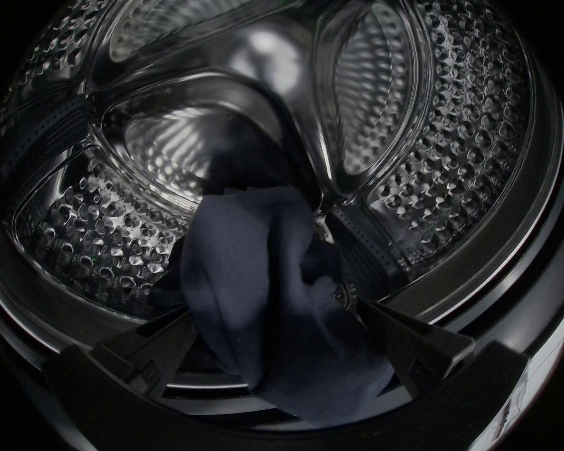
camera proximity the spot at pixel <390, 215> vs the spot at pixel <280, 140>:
the spot at pixel <280, 140>
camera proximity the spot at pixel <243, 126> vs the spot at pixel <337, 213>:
the spot at pixel <243, 126>
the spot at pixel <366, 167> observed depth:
248mm
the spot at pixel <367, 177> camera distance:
253mm
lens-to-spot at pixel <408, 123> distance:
183mm
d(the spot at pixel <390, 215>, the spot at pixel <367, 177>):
87mm
